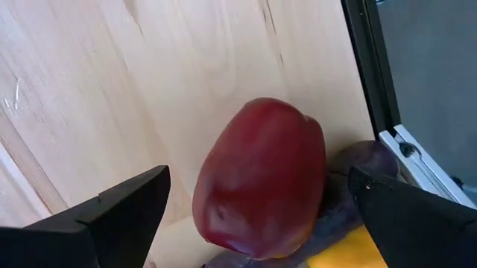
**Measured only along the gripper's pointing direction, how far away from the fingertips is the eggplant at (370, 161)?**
About 4.0 centimetres.

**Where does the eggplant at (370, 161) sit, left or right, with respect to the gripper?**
Right.

